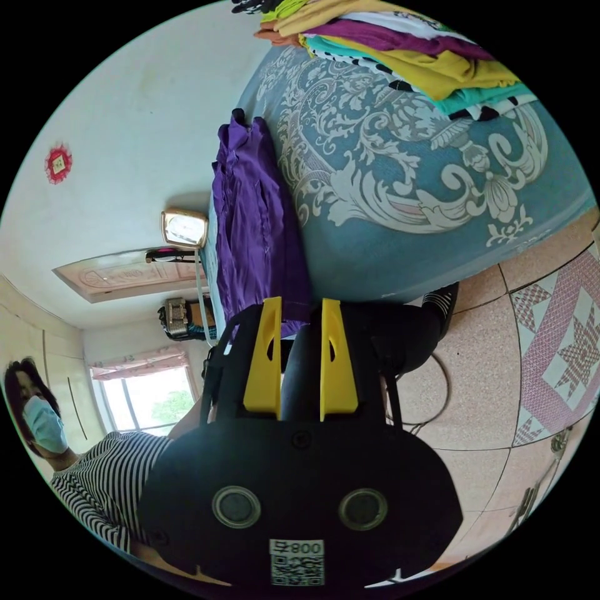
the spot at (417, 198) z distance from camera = 108 mm
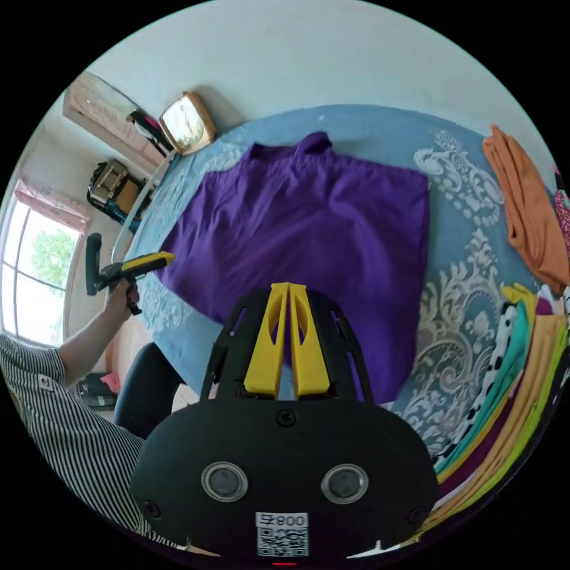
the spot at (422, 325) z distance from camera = 194 mm
